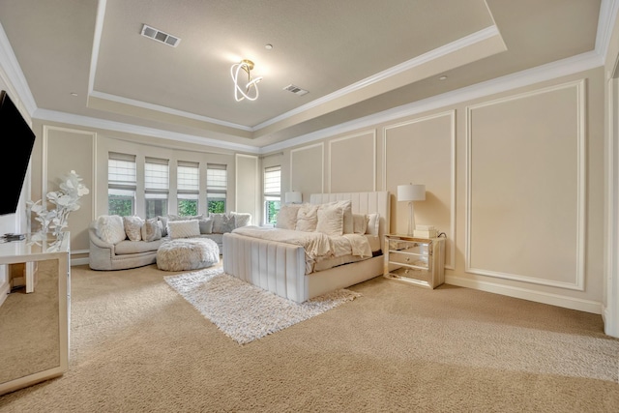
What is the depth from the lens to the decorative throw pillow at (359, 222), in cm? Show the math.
Edge pixels: (360, 214), (360, 234)
Real span across the view ≈ 30.8 cm
Span in pixels = 234 − 214 = 20 px
Focal length ≈ 260 px
Depth = focal length × real span / span in pixels = 260 × 30.8 / 20 = 400.4 cm
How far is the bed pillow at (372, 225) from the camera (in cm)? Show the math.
Edge pixels: (374, 213), (373, 235)
Real span across the view ≈ 35.7 cm
Span in pixels = √((374 − 373)² + (235 − 213)²) = 22 px
Depth = focal length × real span / span in pixels = 260 × 35.7 / 22 = 421.9 cm
